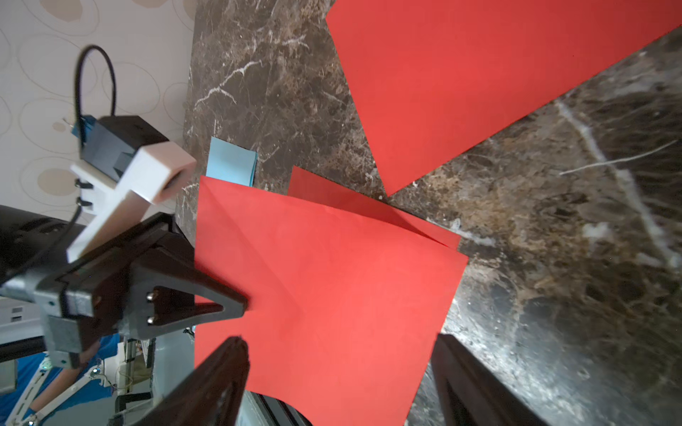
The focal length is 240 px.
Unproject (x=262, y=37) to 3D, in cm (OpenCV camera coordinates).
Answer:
(-10.6, -22.6, 33.2)

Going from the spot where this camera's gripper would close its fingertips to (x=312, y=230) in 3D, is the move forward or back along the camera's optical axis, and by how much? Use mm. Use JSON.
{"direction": "forward", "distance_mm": 83}

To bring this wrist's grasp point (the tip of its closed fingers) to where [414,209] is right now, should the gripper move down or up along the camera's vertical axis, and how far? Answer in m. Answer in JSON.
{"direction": "up", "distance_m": 0.052}

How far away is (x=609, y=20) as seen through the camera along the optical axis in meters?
0.109

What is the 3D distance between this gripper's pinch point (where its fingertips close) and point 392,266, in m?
0.088

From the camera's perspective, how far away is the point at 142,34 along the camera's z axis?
0.553m

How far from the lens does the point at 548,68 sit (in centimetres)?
12.3

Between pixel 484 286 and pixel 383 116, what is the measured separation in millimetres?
133

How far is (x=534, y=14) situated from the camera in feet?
0.420

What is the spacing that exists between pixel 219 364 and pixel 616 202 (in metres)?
0.173

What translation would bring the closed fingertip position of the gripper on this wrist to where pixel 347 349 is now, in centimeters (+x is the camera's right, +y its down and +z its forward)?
(0.6, 5.3, 9.6)

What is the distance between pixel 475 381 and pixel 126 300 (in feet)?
0.677

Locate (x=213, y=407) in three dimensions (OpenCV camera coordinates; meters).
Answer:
(-0.039, 0.057, 0.074)

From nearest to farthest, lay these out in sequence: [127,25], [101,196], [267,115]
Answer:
[101,196], [267,115], [127,25]

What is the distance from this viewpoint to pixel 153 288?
6.40 inches

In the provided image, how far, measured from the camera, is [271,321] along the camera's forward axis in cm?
19.5

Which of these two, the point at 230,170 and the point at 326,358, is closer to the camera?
the point at 326,358

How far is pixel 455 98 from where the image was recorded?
15.5 cm

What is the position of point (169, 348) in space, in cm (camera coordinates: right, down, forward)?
(-44.4, 33.4, 62.6)

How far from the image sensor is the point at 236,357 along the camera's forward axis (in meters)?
0.087

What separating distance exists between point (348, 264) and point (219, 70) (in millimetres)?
447

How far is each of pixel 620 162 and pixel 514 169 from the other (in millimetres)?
39

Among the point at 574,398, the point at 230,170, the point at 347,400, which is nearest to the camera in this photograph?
the point at 574,398

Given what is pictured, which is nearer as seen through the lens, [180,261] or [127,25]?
[180,261]

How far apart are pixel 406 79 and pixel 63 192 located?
0.759 meters

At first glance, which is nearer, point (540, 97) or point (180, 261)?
point (540, 97)

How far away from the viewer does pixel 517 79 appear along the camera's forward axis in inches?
5.22
